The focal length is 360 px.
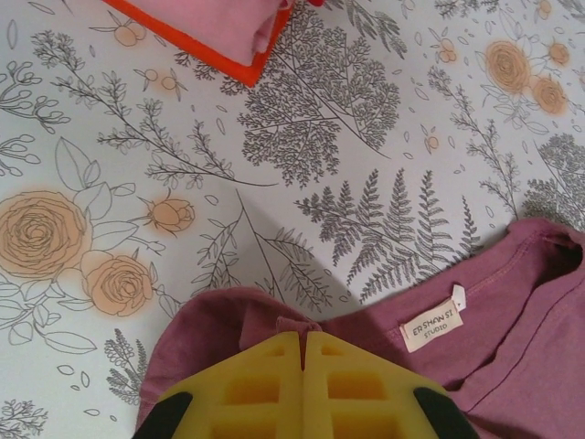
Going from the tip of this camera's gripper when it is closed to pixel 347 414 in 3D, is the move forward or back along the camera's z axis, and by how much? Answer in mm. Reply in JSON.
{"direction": "back", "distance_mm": 35}

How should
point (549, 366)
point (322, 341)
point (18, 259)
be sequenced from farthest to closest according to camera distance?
point (549, 366) → point (18, 259) → point (322, 341)

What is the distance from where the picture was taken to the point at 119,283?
0.161m

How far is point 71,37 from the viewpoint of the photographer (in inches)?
6.64

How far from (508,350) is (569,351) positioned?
2.05 inches

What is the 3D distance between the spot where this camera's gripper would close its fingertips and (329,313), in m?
0.098

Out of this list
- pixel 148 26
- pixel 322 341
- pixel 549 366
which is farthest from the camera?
pixel 549 366

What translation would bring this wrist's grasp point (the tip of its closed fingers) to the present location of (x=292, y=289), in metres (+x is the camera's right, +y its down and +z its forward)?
(-0.003, 0.002, 0.091)

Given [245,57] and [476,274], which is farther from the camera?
[476,274]

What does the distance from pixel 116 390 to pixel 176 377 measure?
0.027m

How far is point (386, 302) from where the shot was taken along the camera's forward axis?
19.7cm

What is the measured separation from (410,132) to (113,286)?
185 millimetres

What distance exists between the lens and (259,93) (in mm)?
193

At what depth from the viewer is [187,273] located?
17.1 cm

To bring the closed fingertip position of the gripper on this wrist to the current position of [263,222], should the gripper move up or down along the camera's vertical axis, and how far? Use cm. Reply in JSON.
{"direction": "up", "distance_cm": 3.3}

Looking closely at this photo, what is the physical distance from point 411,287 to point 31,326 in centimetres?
18.8

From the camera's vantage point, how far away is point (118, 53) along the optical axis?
174 millimetres

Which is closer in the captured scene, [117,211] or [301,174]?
[117,211]

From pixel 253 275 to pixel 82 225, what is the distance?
0.269ft

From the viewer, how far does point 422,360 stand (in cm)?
19.6

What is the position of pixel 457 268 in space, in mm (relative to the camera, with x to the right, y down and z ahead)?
(97, 29, 212)

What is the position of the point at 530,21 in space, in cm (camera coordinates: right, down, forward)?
(17.7, -14.9, 26.5)

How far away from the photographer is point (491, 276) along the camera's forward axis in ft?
0.706

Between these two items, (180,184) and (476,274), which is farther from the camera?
(476,274)

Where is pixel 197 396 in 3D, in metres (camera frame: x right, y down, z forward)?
(-0.017, 0.031, 0.063)

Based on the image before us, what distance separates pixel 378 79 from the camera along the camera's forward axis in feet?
0.714

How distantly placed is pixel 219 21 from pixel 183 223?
93mm
